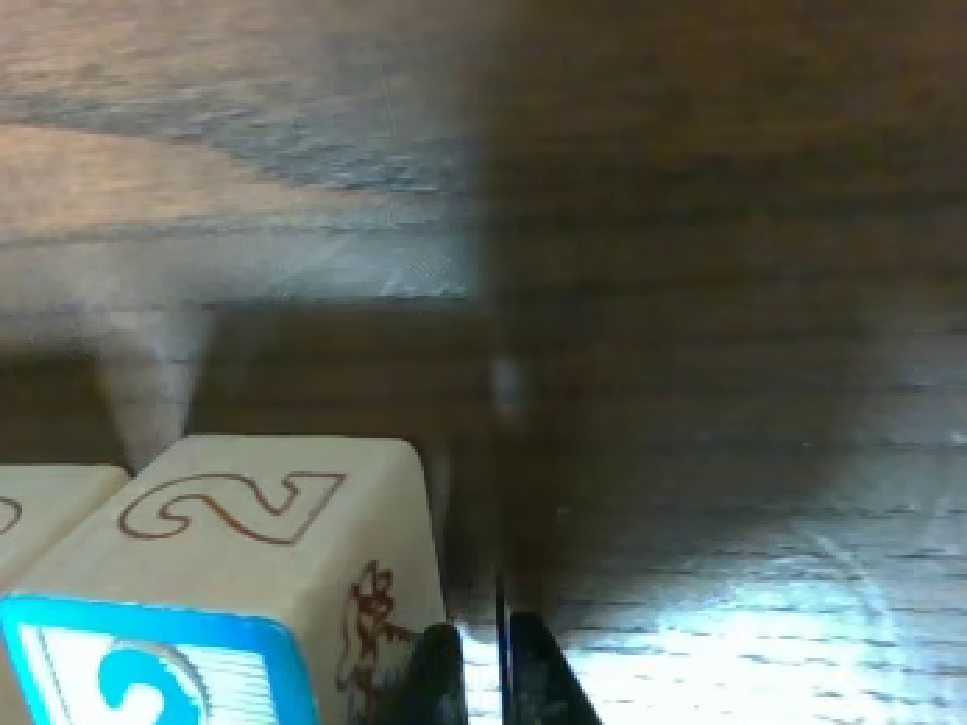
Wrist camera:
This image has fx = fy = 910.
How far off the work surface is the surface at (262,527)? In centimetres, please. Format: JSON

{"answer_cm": 1.7}

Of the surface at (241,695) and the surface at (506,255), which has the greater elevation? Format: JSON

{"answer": "surface at (241,695)"}

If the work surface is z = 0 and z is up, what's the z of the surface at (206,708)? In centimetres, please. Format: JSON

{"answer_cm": 2.9}

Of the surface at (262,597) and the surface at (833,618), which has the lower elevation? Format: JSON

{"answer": "surface at (833,618)"}

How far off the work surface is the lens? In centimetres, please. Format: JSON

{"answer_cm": 8.0}

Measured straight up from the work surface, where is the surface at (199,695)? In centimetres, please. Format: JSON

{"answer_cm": 2.9}

